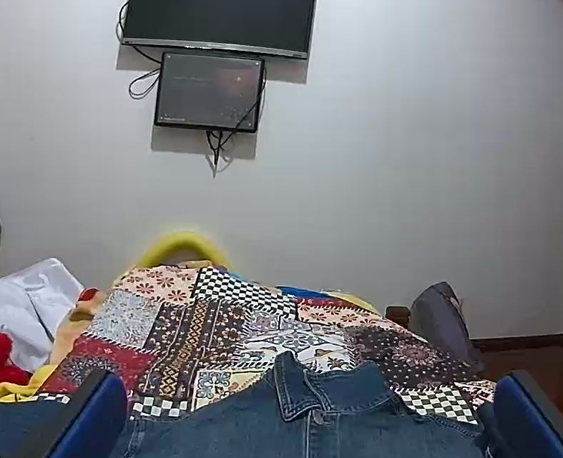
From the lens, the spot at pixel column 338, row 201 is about 1.9 m away.
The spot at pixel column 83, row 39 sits 1.6 m from the camera.
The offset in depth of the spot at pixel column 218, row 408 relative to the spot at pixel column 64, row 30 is -1.0 m.
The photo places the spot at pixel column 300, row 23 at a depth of 1.6 m.
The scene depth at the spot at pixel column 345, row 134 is 1.8 m.
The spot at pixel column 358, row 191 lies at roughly 1.9 m from the camera.
